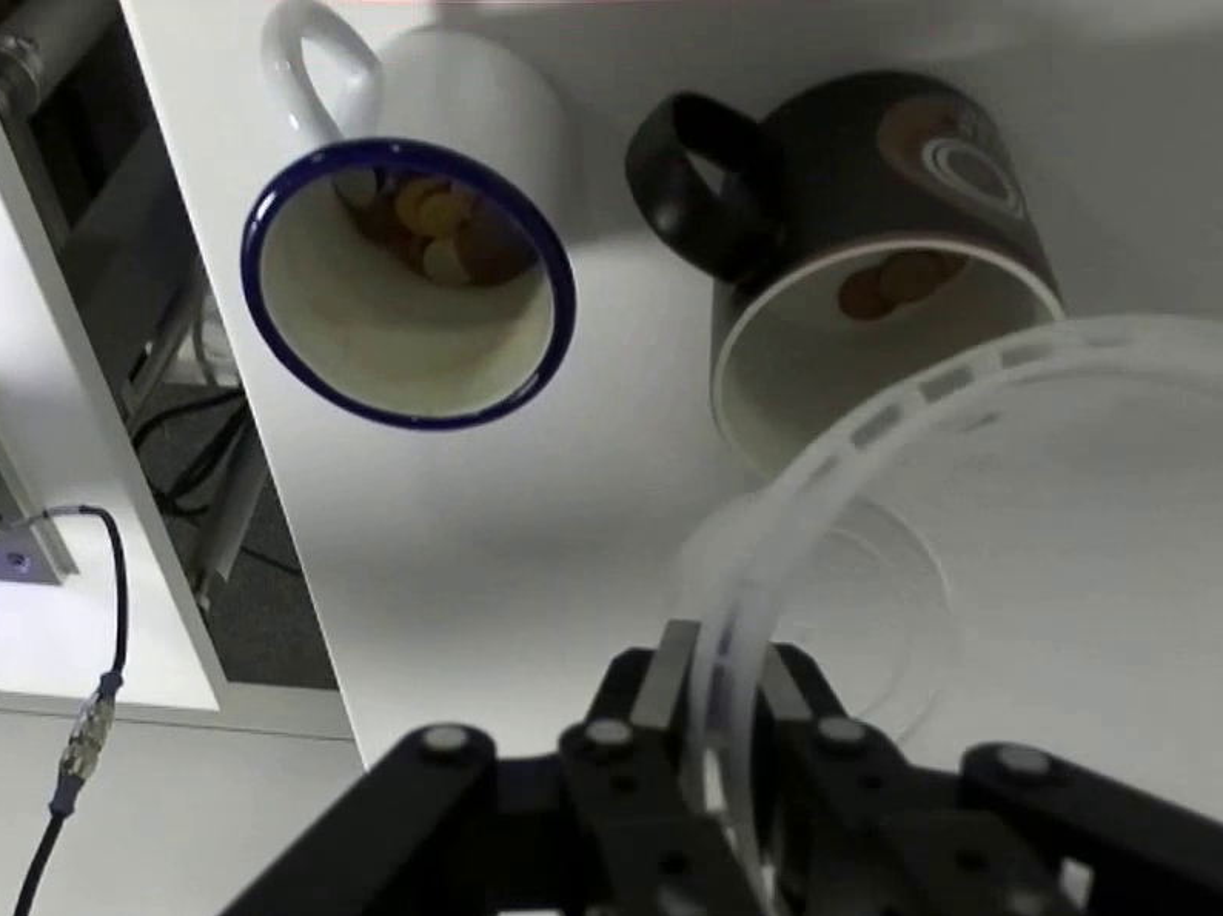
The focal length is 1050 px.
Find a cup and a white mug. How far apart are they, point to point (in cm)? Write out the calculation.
Cup: pixel (861, 233), depth ≈ 25.2 cm
White mug: pixel (410, 294), depth ≈ 35.6 cm
Gap across the image ≈ 11.6 cm
Depth gap = 35.6 - 25.2 = 10.4 cm
Total distance = sqrt(gap across the image^2 + depth gap^2) = sqrt(11.6^2 + 10.4^2) = 15.6 cm
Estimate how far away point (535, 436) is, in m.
0.435
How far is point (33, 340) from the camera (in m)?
0.637
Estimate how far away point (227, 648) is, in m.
2.318
